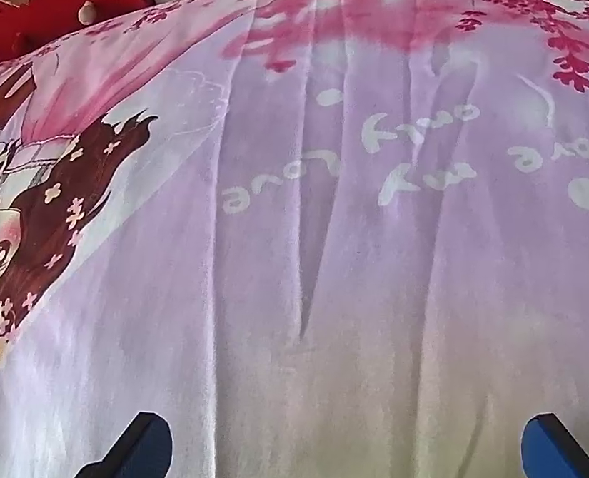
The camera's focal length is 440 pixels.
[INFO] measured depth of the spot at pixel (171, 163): 21.2 centimeters
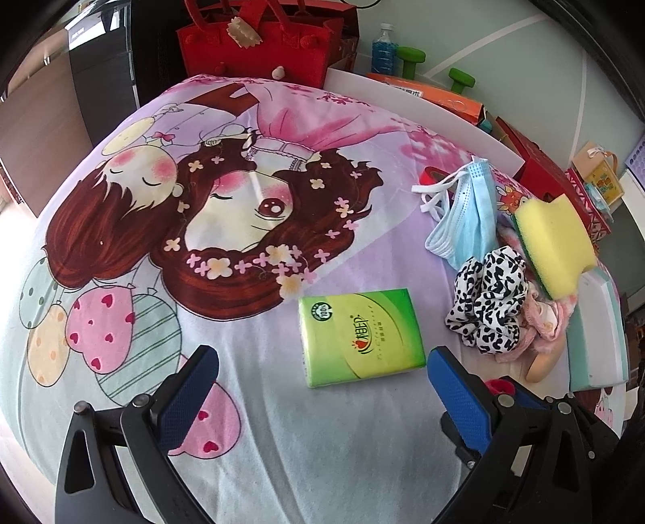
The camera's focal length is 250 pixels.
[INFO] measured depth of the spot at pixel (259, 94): 26.5 centimeters
